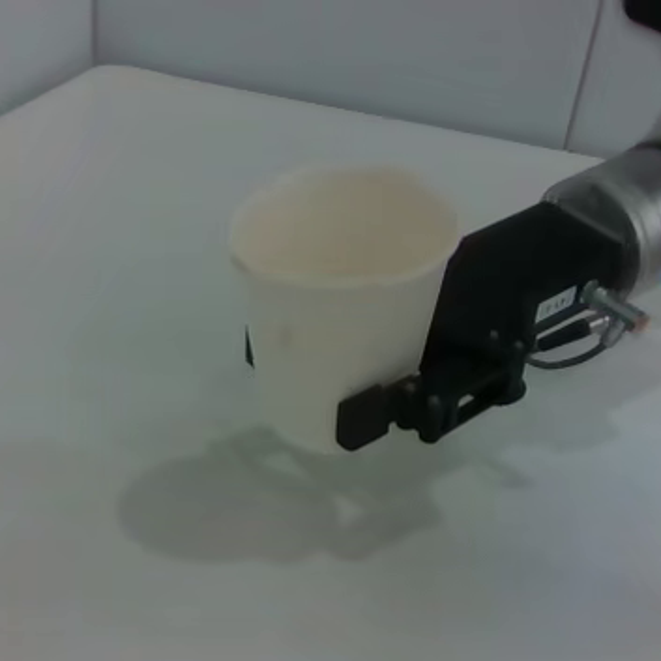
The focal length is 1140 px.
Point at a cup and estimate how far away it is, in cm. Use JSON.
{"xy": [343, 298], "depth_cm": 36.8}
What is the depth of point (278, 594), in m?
0.423
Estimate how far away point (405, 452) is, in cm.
51.0
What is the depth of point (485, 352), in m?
0.416
